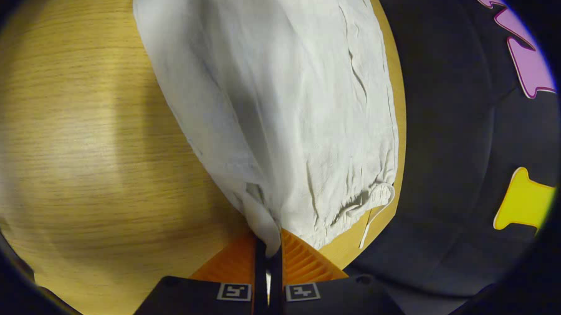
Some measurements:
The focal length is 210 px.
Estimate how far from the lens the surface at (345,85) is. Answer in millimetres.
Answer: It's 184mm away.
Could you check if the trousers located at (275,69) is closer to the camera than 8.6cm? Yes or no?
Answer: no
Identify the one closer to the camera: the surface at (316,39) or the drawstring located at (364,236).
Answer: The surface at (316,39) is closer to the camera.
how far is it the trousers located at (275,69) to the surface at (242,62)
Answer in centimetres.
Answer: Roughly 2.5cm.
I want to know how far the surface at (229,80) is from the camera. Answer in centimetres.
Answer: About 10.2cm.
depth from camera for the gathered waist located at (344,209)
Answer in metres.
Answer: The depth is 0.199m.
